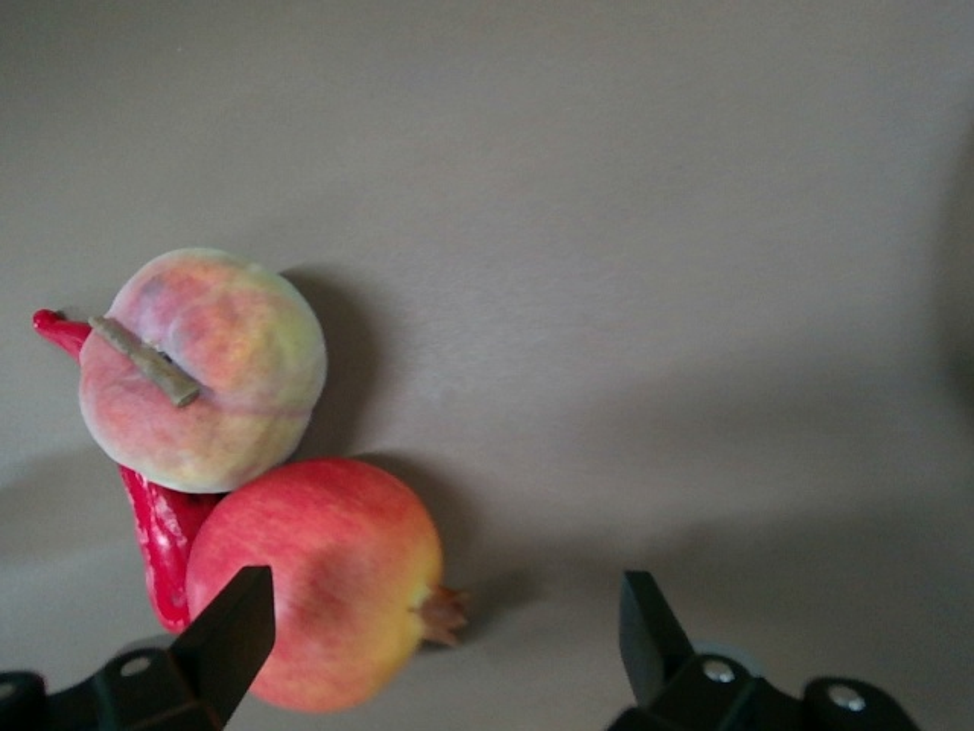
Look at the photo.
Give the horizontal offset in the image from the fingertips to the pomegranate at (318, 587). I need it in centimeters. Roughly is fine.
4 to the left
